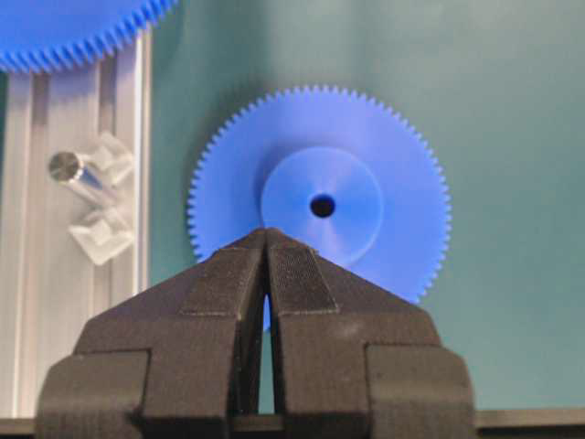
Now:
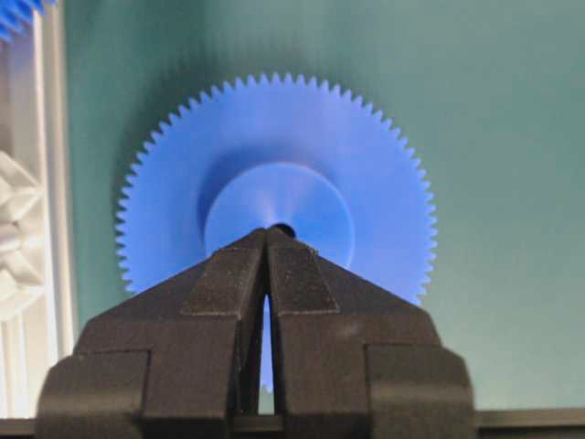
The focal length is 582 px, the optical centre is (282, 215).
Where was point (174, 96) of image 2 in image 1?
[236, 103]
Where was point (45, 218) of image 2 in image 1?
[135, 185]
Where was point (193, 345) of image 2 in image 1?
on the gripper
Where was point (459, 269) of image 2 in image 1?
[472, 246]
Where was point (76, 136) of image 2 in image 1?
[157, 135]
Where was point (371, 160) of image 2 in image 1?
[394, 150]
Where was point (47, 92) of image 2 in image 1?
[143, 92]
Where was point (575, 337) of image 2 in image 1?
[578, 309]
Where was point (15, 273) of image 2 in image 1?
[111, 223]
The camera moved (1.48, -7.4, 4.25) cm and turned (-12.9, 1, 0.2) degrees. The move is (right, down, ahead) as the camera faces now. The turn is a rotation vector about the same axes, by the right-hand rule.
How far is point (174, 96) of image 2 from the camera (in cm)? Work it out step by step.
Same point in image 1: (236, 103)
Lens distortion: small
With the camera's turn undone = (236, 103) rotated by (12.9, -1, -0.2) degrees = (221, -42)
Shift in y = -42 − 96 = -138 px
Pixels from centre = -42 − 215 = -257 px
Depth = (focal length × move down − pixels from centre × move ahead) ÷ shift = (582 × (-7.4) − (-257) × 4.25) ÷ (-138) = (-4306.8 − (-1092.25)) ÷ (-138) = -3214.55 ÷ (-138) = 23.3 cm
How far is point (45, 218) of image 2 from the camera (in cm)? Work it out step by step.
Same point in image 1: (135, 185)
Lens distortion: small
With the camera's turn undone = (135, 185) rotated by (12.9, -1, -0.2) degrees = (118, 50)
Shift in y = 50 − 218 = -168 px
Pixels from centre = 50 − 215 = -165 px
Depth = (focal length × move down − pixels from centre × move ahead) ÷ shift = (582 × (-7.4) − (-165) × 4.25) ÷ (-168) = (-4306.8 − (-701.25)) ÷ (-168) = -3605.55 ÷ (-168) = 21.5 cm
